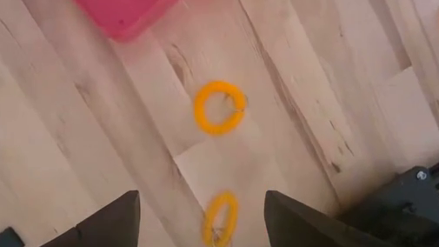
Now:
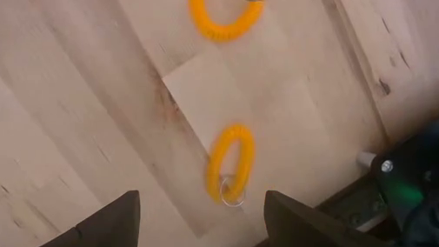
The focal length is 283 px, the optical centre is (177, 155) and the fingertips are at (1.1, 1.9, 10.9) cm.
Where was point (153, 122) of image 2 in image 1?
[164, 188]
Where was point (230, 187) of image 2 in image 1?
[220, 237]
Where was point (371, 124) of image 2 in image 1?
[327, 194]
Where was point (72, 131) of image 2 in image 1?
[107, 192]
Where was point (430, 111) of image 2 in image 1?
[372, 185]
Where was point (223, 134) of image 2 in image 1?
[215, 197]
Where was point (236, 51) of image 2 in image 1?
[226, 141]
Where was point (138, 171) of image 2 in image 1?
[152, 222]
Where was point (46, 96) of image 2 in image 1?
[92, 167]
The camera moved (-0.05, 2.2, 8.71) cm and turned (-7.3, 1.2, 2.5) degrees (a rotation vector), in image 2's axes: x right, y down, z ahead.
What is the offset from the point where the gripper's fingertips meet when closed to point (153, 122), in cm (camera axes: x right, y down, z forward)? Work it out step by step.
In image 1: (164, 188)
Lens distortion: small
Corrected for the turn = (164, 188) rotated by (7.3, -1.2, -2.5) degrees = (159, 152)
Parallax in y = 152 - 122 = 30 px
Pixels from centre = 152 - 155 = -3 px
Depth = (focal length · move down - pixels from centre · move ahead) / parallax = (283 · 2.2 - (-3) · 8.71) / 30 = (622.6 - (-26.13)) / 30 = 648.73 / 30 = 21.6 cm
Right of the camera = (x - centre x) · depth / focal length = (153 - 177) · 21.6 / 283 = -1.8 cm
Down from the camera = (y - centre y) · depth / focal length = (122 - 155) · 21.6 / 283 = -2.5 cm
Offset = (right, down, depth) - fingertips = (-1.8, -2.5, 21.6) - (1.1, 1.9, 10.9) = (-2.9, -4.4, 10.7) cm
If I closed now, would that point be between the fingertips? no
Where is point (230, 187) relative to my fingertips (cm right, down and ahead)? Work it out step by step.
In image 1: (220, 237)
Lens distortion: small, but the point shifts too little to triangulate reliably
Depth ≈ 23.2 cm
Right of the camera = (x - centre x) · depth / focal length = (230 - 177) · 23.2 / 283 = 4.3 cm
Down from the camera = (y - centre y) · depth / focal length = (187 - 155) · 23.2 / 283 = 2.6 cm
Offset = (right, down, depth) - fingertips = (4.3, 2.6, 23.2) - (1.1, 1.9, 10.9) = (3.2, 0.7, 12.3) cm
If I closed now, would that point be between the fingertips? no
